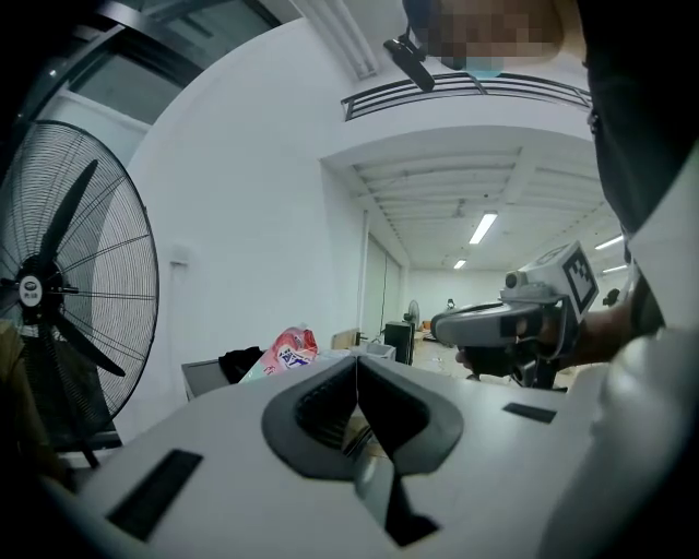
depth to point (429, 169): 1.63 metres
depth to point (214, 343): 0.68 metres
depth to point (357, 151): 1.28 metres
depth to point (319, 179): 1.40 metres
depth to point (269, 162): 0.90 metres
depth to point (460, 200): 2.09 metres
